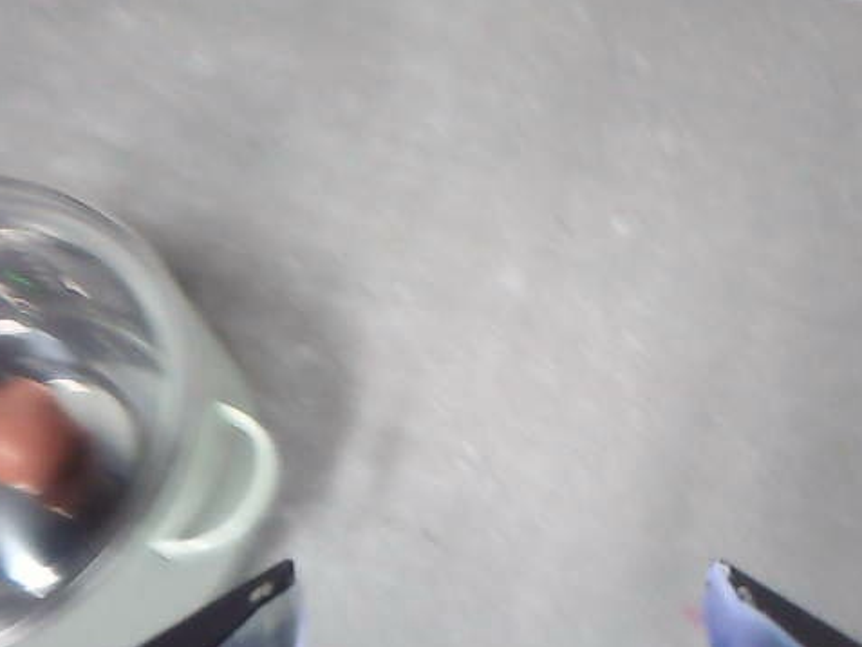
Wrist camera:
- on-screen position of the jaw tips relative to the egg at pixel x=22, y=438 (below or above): below
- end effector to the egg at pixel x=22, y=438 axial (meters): 0.256
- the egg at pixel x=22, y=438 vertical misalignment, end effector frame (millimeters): down 79
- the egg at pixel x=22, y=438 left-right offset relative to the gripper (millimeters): left 236
